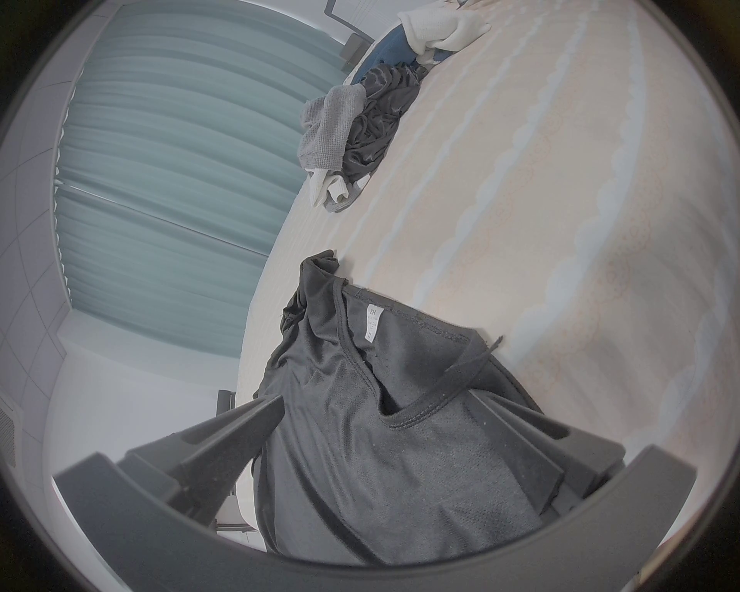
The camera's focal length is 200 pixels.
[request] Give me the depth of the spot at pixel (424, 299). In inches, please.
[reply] Roughly 5.6 in.
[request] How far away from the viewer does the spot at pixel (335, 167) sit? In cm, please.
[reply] Around 25.2 cm.
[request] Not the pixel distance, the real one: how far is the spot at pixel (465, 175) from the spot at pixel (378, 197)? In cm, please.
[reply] Estimated: 12.8 cm.
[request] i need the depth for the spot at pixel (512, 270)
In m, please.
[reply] 0.096 m, roughly.
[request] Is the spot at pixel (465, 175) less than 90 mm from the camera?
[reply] No
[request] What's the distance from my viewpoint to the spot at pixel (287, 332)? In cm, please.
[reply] 32.4 cm or so.
